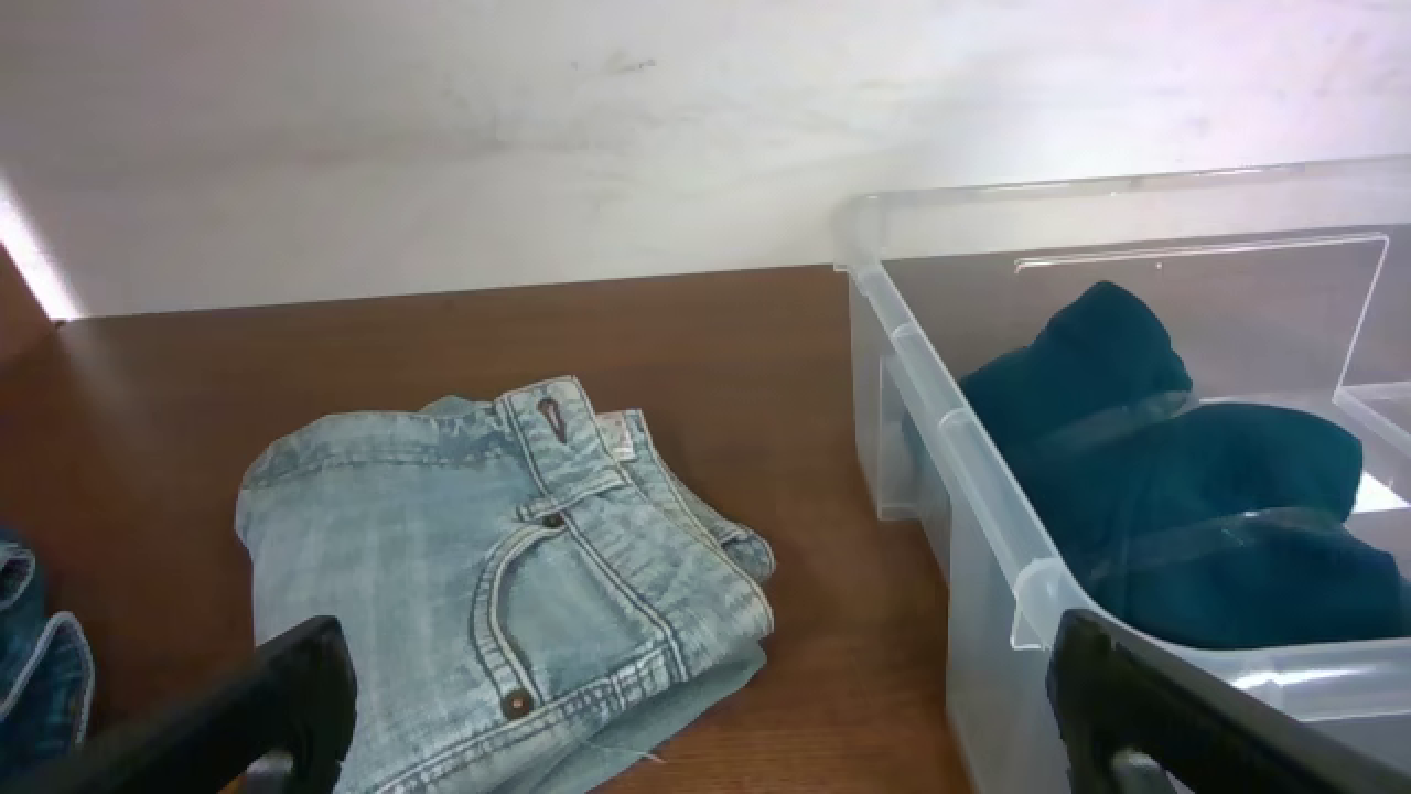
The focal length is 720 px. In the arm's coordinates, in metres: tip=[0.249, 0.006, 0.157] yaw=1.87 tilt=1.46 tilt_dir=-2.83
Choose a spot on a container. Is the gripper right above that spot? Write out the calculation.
Container: at (968, 519)
Going straight down, the gripper lands: below the picture
Error right in the picture ~ 0.062 m
Error up in the picture ~ 0.070 m
Picture right, in the arm's axes = (cos(yaw), sin(yaw)) = (cos(1.87), sin(1.87)) = (-0.295, 0.956)
Picture up, in the arm's axes = (-sin(yaw), cos(yaw)) = (-0.956, -0.295)
Move = error right * picture right + error up * picture up = 0.062 * (-0.295, 0.956) + 0.070 * (-0.956, -0.295) = (-0.085, 0.039) m
Target = tip + move = (0.249, 0.006) + (-0.085, 0.039) = (0.164, 0.045) m
Length of the move = sqrt((-0.085)**2 + 0.039**2) = 0.094 m
Lined up (within 0.02 m)? 0.094 >= 0.02, so no
